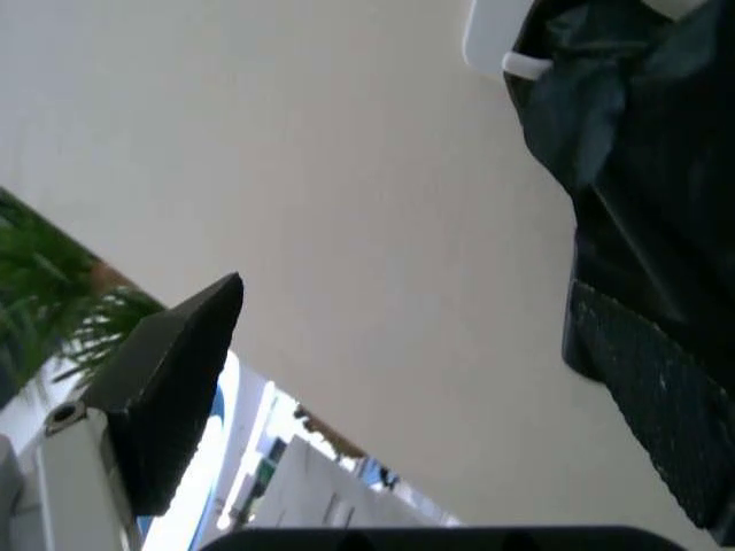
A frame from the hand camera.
What's the depth of point column 541, row 279 in this frame? I need it in centimeters.
28.1
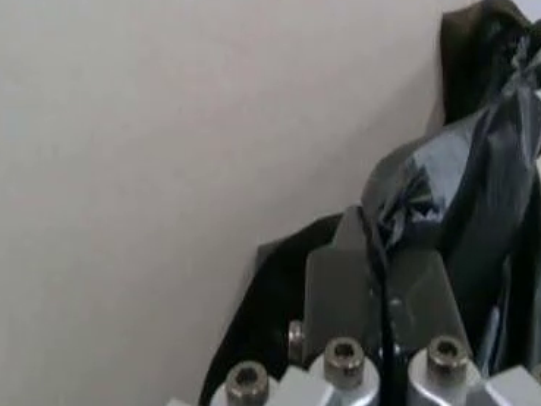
What's the depth of point column 217, row 72 in this frame? I need it in centimeters.
24.4
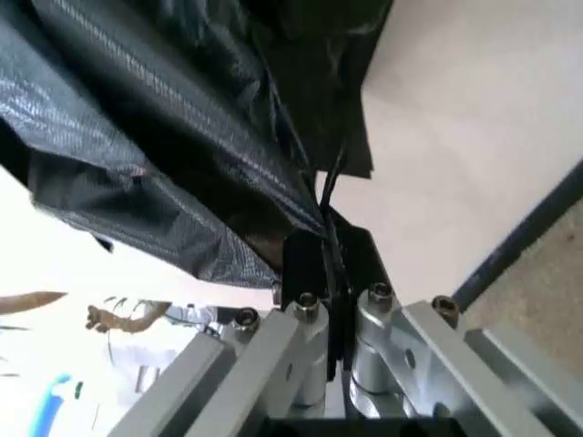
What's the depth of point column 563, row 110 in this frame? I need it in centimeters.
37.2
